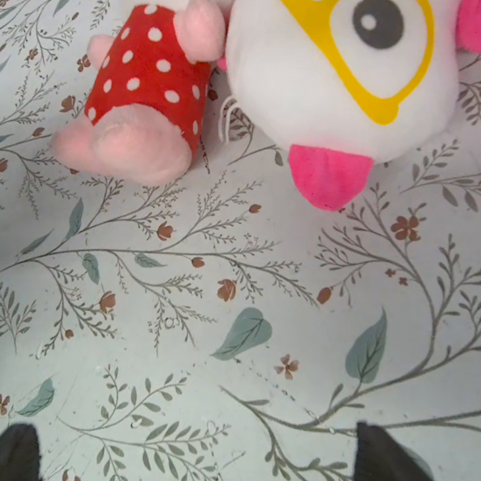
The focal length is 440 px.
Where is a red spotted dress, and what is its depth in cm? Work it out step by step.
Position in the image: (149, 88)
Opposite edges: (105, 59), (206, 89)
Size in pixels = √((206 - 105)² + (89 - 59)²) = 105 px
Physical size ≈ 6.2 cm
Distance = focal length · physical size / size in pixels = 440 · 6.2 / 105 = 26.0 cm
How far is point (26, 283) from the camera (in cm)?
30.3
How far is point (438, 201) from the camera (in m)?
0.220
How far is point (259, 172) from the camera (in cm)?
26.6
